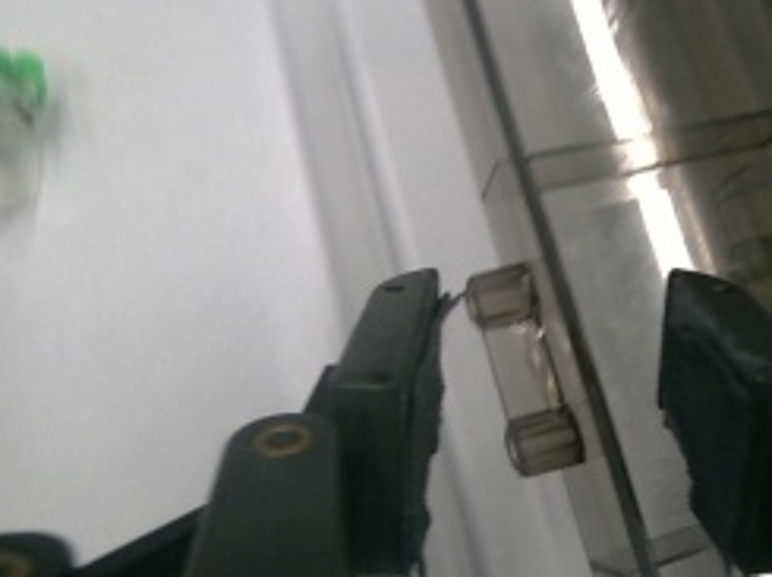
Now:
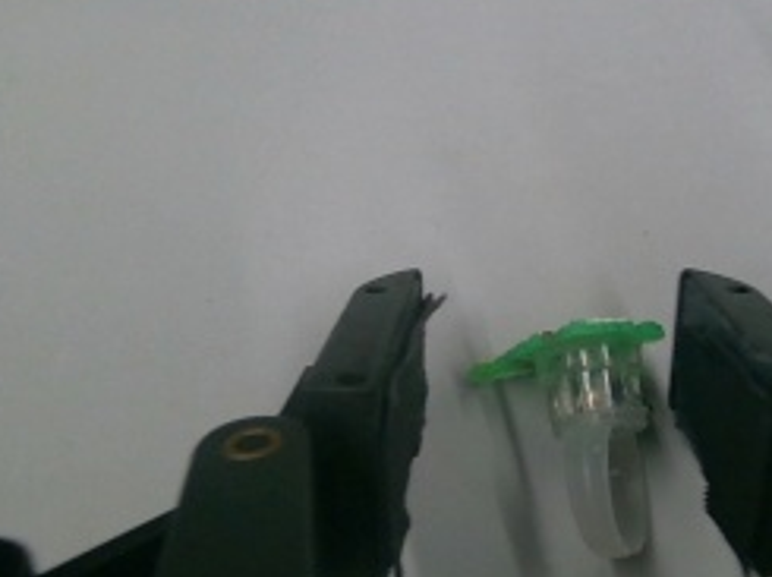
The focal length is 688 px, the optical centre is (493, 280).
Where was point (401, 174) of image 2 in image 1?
out of view
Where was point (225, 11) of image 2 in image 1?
out of view
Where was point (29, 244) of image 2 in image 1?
out of view
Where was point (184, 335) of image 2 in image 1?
out of view
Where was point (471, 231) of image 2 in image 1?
out of view
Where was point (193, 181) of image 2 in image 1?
out of view
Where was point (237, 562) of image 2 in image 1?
on the gripper
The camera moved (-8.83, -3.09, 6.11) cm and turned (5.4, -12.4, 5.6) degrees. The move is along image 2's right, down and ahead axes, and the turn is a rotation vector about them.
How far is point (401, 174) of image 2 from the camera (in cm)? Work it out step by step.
Same point in image 1: out of view, so can't triangulate
Depth by eye ≈ 12.8 cm
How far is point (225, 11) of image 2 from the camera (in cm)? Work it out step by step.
Same point in image 1: out of view, so can't triangulate
Depth by eye ≈ 14.3 cm
